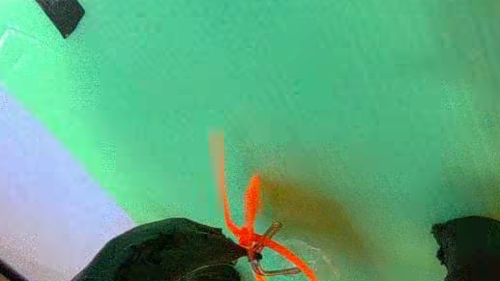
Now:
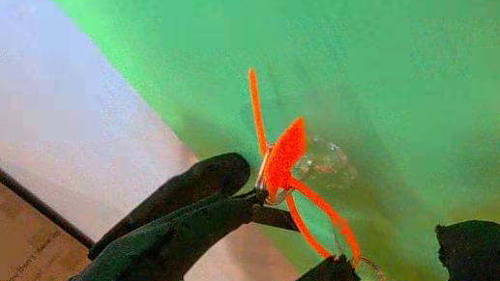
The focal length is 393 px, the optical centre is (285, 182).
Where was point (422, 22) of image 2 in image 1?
moved
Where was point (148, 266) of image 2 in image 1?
on the gripper
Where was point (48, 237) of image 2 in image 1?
out of view
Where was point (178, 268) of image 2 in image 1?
on the gripper
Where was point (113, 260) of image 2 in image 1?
on the gripper
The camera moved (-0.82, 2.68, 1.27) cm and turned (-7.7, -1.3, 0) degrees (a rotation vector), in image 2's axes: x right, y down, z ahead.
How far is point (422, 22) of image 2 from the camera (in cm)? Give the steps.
In image 1: it moved, so can't triangulate
Estimated depth: about 7.6 cm
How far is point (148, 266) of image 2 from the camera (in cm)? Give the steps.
In image 1: it moves with the camera, so can't triangulate
Estimated depth: about 7.0 cm
